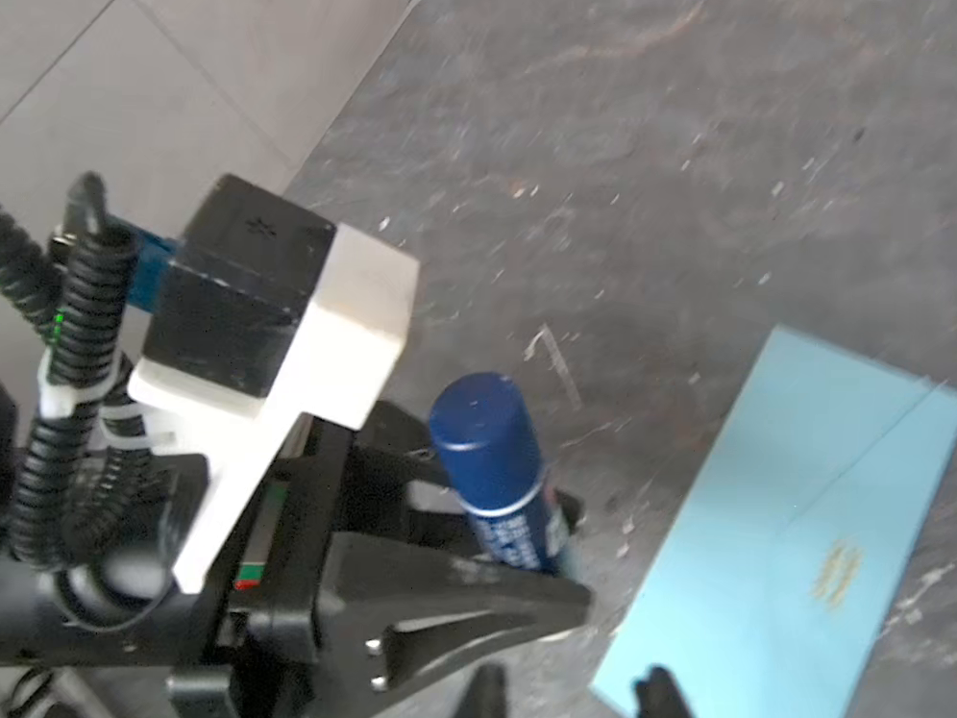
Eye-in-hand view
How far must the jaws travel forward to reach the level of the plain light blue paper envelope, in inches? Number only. 6.8
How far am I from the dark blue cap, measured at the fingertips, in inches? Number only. 2.8
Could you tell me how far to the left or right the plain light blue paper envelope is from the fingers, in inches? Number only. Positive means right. +3.9
